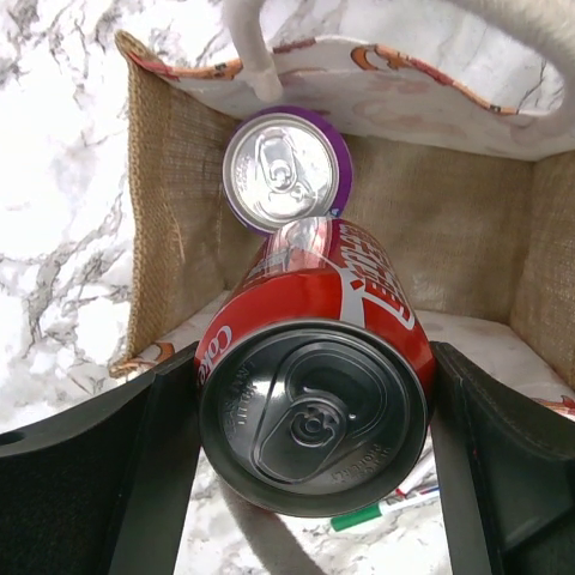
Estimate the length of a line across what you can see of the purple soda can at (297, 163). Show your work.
Physical span ≈ 6.1 cm
Opposite edges: (222, 183), (348, 150)
Span in the image = √((348 - 222)² + (183 - 150)²) = 130 px
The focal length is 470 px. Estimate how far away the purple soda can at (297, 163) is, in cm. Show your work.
Depth = focal length × physical span / span in the image = 470 × 6.1 / 130 = 22.1 cm
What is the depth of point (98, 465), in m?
0.076
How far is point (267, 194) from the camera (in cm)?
22.0
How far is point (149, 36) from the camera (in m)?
0.312
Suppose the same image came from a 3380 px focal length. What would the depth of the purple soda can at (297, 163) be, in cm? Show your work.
Depth = focal length × physical span / span in the image = 3380 × 6.1 / 130 = 158.6 cm
